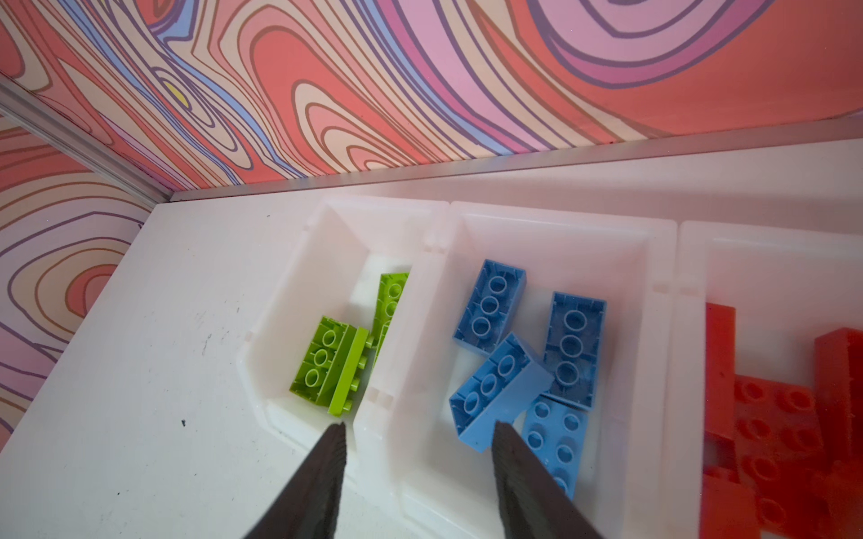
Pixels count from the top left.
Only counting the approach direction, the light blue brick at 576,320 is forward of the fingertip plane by 9.8 centimetres.
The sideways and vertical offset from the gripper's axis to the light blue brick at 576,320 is 10.7 centimetres right and 3.0 centimetres down.
